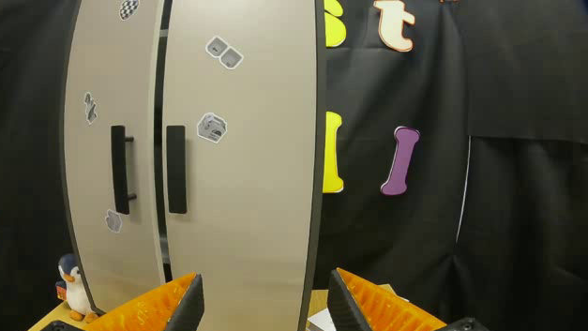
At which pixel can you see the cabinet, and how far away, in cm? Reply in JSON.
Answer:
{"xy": [219, 129], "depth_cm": 39.8}

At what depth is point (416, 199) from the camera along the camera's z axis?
99.2 cm

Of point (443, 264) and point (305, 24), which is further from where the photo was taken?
point (443, 264)

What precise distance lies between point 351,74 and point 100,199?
84.0cm

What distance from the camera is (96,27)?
37.6cm

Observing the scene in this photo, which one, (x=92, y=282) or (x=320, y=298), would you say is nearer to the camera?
(x=92, y=282)

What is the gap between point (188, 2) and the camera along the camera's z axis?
1.228ft

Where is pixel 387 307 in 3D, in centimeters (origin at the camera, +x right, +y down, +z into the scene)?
(4.4, 6.9, 10.4)

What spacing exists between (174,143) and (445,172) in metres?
0.970

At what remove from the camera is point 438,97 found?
94.4 centimetres

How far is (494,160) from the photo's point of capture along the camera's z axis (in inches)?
33.54

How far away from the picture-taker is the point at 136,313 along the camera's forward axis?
89mm

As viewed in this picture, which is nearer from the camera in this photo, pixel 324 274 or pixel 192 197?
pixel 192 197

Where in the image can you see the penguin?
[71,285]

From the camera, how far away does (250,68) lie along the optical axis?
39.3 cm

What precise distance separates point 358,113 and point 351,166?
20.2cm

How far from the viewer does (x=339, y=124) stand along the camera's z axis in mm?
926

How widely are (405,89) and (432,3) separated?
21.40 inches

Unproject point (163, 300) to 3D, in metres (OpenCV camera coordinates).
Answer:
(-0.058, 0.071, 0.106)
